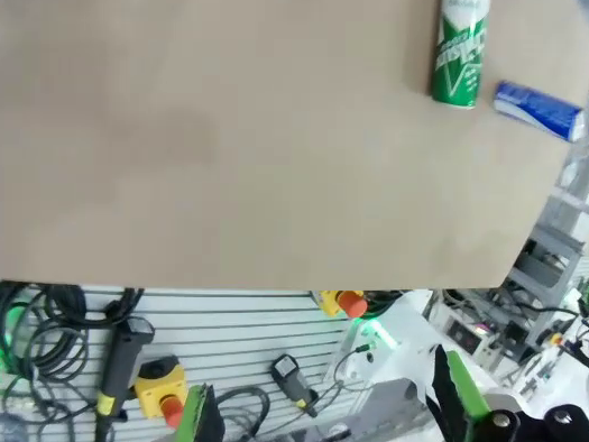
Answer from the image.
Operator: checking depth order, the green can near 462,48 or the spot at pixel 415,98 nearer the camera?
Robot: the green can near 462,48
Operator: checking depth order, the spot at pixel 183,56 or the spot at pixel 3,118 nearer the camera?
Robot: the spot at pixel 3,118
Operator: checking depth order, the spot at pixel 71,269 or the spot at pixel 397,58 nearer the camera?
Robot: the spot at pixel 71,269
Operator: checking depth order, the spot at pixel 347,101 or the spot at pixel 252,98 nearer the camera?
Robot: the spot at pixel 252,98
